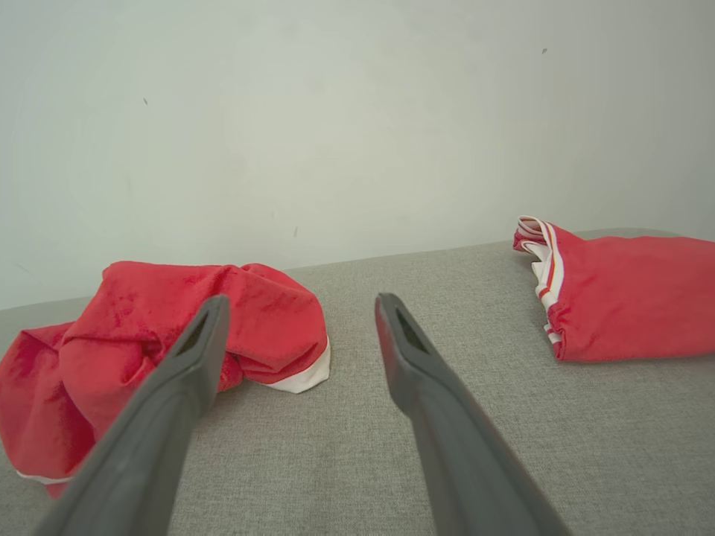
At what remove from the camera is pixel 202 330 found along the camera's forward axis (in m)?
0.090

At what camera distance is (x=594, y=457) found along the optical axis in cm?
19.5

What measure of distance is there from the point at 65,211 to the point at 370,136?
1.833 feet

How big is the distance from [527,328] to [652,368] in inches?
3.05

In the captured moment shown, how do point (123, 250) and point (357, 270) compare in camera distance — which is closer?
point (357, 270)

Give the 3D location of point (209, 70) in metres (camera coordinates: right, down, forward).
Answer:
(-0.216, -0.290, 0.525)

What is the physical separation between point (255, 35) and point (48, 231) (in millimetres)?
523

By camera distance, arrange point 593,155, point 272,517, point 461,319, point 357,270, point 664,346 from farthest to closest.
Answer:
point 593,155
point 357,270
point 461,319
point 664,346
point 272,517

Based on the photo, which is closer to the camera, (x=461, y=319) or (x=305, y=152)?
(x=461, y=319)

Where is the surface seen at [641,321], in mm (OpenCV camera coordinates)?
(189, 36, 256)

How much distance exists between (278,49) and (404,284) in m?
0.385

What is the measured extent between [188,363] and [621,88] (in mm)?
659

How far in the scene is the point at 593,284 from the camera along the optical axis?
28.8 cm

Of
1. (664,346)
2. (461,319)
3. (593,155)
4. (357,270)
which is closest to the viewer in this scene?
(664,346)

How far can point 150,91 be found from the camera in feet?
1.754

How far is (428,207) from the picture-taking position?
0.601 m

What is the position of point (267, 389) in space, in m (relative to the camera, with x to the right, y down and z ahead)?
(-0.066, 0.090, 0.256)

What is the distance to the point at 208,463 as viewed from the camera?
20.8cm

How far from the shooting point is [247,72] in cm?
52.7

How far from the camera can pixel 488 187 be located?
0.587m

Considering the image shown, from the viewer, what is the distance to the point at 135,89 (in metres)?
0.533

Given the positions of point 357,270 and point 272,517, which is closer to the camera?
point 272,517

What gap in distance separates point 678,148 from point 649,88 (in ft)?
0.334
